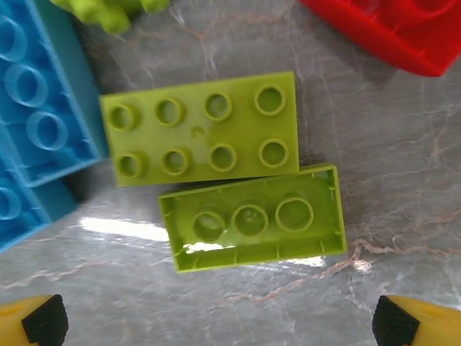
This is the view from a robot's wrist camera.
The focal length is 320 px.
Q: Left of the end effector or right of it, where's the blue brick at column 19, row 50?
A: left
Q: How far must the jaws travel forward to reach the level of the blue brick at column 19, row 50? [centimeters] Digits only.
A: 4.6
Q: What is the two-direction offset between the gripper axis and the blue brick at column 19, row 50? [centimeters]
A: left 6.7, up 6.9
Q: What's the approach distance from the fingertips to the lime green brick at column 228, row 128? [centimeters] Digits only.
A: 3.1
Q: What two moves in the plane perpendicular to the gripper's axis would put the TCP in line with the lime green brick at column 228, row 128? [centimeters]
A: right 0.3, up 4.6
